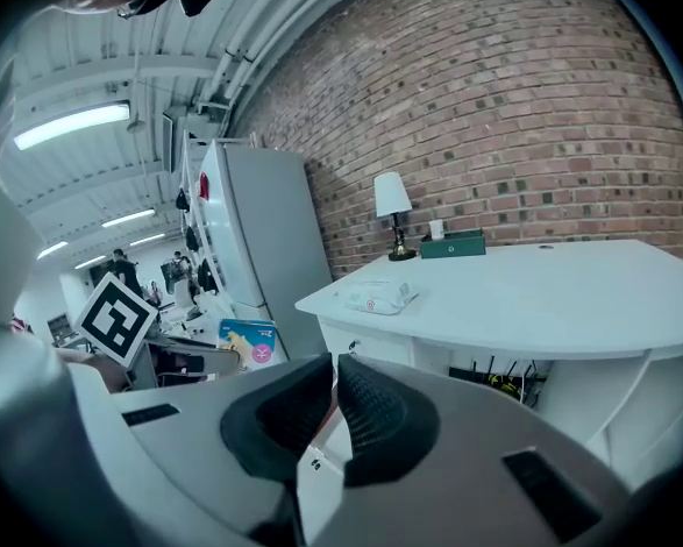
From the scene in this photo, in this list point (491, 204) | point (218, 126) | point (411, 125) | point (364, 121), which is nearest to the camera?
point (491, 204)

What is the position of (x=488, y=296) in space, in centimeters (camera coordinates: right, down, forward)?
(31.8, 5.3, 32.2)

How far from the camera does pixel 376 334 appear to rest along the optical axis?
1.447 feet

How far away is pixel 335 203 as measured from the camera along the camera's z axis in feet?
3.541

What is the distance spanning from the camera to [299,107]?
3.151ft

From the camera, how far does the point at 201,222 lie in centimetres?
101.1

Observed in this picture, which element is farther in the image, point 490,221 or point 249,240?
point 249,240

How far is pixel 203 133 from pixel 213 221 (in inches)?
70.23

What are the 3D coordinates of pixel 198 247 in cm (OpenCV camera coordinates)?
(-150.9, -26.2, 152.2)

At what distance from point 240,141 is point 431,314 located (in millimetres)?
1856

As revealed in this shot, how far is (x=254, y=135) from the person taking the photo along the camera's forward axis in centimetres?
124.2

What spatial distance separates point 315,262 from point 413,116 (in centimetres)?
98.4

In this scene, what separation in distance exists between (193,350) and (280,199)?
936 millimetres

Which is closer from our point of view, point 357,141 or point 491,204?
point 491,204

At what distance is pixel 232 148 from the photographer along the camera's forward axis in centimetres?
67.9

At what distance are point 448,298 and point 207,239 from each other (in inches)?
57.16

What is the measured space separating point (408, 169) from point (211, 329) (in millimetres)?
3236

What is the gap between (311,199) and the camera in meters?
1.107

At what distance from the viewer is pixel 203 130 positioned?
1.390 m

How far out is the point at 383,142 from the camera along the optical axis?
760 mm

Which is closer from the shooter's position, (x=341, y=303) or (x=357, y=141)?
(x=341, y=303)

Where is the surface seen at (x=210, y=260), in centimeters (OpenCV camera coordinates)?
(-94.0, -8.7, 107.3)

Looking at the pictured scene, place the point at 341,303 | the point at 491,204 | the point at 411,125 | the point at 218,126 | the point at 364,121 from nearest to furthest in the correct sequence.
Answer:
the point at 341,303 < the point at 491,204 < the point at 411,125 < the point at 364,121 < the point at 218,126
